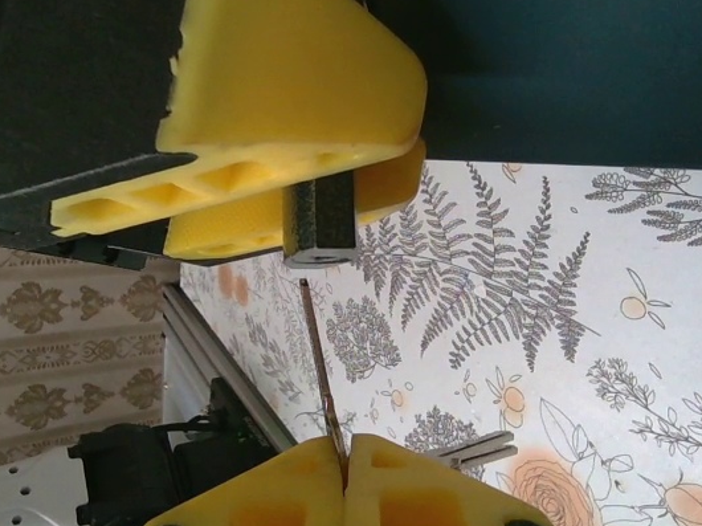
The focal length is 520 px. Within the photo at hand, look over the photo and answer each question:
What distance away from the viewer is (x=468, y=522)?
0.065m

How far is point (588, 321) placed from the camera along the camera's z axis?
192 millimetres

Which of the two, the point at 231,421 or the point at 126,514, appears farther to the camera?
the point at 231,421

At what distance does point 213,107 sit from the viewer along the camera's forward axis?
6.7 centimetres

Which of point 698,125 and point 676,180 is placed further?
point 676,180

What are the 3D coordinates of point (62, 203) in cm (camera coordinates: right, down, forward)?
(-4.3, -0.9, 7.6)

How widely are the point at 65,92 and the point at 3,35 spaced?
0.044 feet

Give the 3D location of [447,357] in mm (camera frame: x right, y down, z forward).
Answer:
(47, 46, 255)

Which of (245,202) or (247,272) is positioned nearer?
(245,202)

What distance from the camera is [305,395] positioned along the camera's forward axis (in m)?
0.380

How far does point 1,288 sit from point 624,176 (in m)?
0.650

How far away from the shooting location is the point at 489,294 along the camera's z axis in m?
0.230

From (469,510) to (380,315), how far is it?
0.758 feet

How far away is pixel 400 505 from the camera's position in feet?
0.230

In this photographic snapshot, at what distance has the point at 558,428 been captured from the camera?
0.206 meters

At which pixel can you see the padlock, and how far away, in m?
(321, 220), 0.086 m

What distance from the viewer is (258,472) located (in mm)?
76

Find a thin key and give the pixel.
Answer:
[321,361]

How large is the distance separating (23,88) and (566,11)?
74mm
